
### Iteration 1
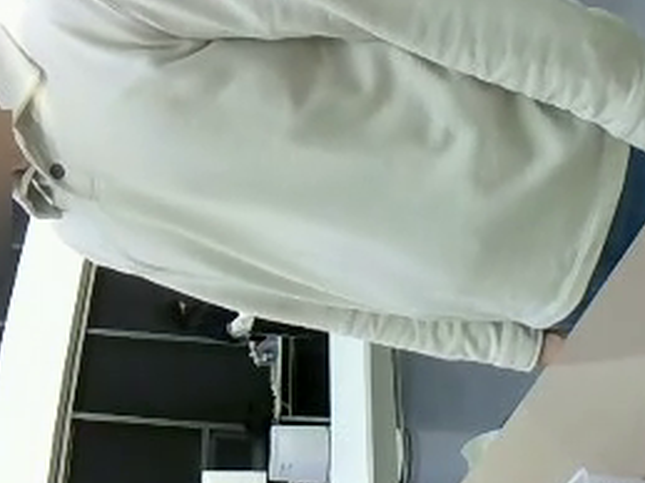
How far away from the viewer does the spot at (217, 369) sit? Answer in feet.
19 ft

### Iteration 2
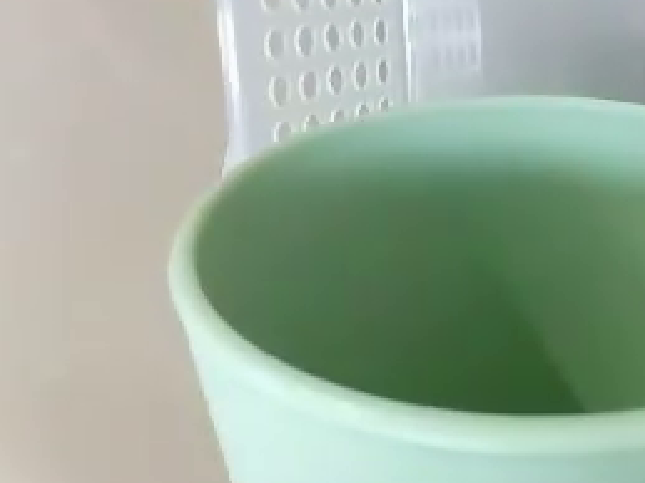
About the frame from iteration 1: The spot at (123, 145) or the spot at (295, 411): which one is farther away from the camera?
the spot at (295, 411)
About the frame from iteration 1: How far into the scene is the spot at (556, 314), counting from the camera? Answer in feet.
3 ft
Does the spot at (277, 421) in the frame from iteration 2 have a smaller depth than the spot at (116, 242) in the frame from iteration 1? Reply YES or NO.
YES
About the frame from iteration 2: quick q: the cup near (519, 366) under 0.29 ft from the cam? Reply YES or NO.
NO
